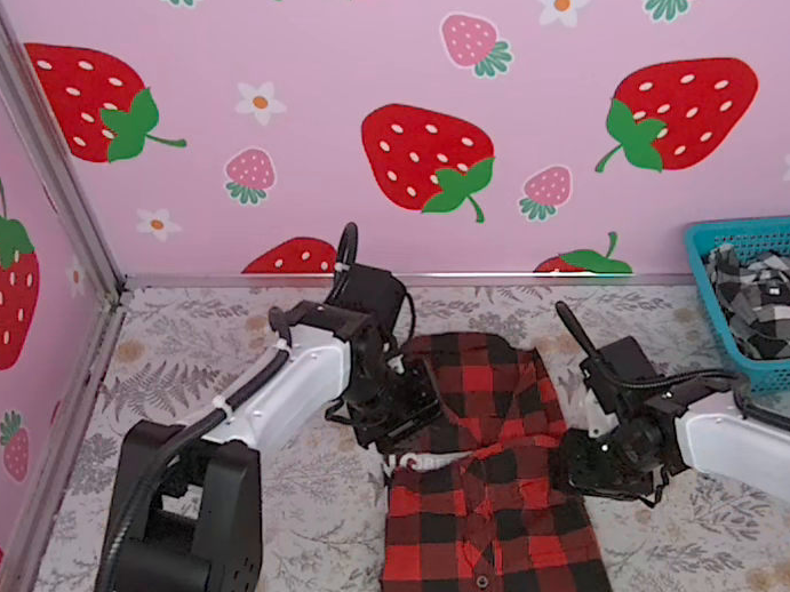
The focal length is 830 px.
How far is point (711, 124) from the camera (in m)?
1.064
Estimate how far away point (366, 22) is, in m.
0.956
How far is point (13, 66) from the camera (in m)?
0.969
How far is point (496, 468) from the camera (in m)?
0.979
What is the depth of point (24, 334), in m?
1.054
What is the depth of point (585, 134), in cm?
108.8
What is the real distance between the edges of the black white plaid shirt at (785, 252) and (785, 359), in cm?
17.9
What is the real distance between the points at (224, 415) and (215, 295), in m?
0.679
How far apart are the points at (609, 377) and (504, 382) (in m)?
0.297
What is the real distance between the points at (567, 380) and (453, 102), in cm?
38.9
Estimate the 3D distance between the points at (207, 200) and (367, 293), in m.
0.466
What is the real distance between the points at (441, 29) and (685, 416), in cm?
55.4
